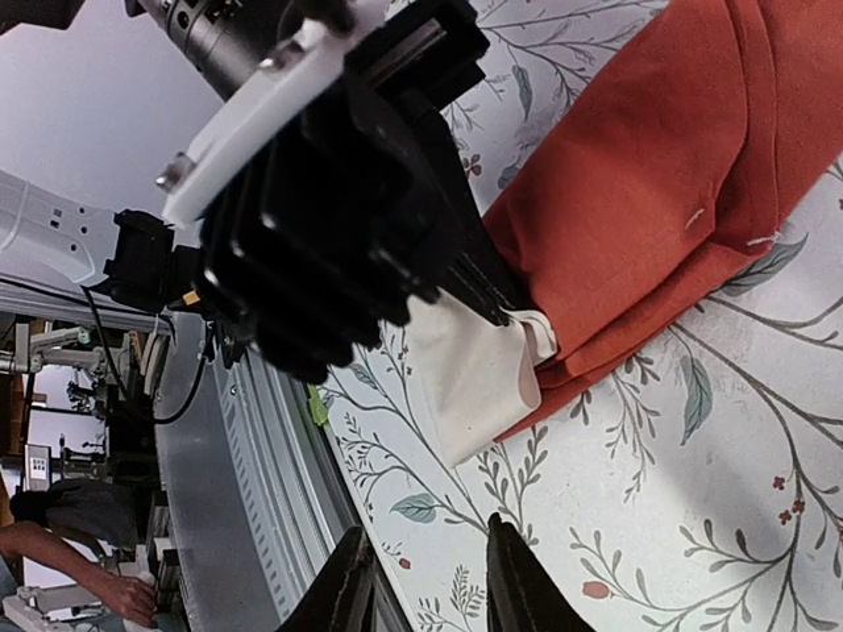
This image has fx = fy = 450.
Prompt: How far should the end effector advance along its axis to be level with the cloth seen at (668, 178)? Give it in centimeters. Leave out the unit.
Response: 6.2

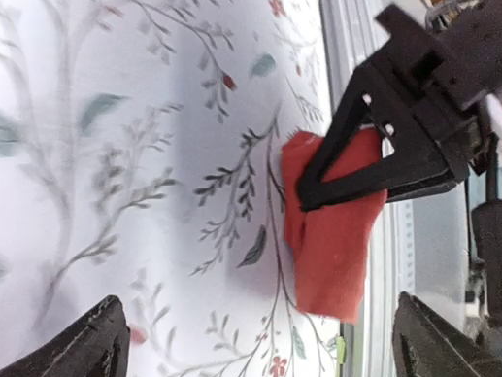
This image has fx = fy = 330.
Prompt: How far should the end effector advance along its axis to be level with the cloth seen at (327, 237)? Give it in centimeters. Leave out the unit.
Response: 6.0

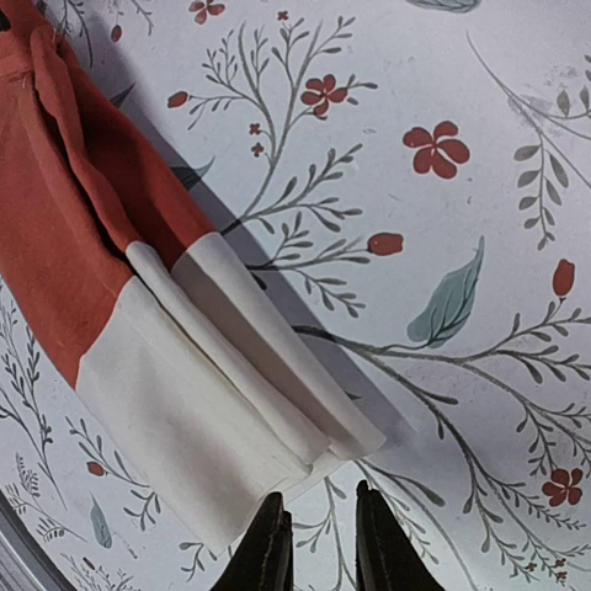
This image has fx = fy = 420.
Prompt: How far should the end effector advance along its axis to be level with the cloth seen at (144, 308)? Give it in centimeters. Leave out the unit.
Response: 3.7

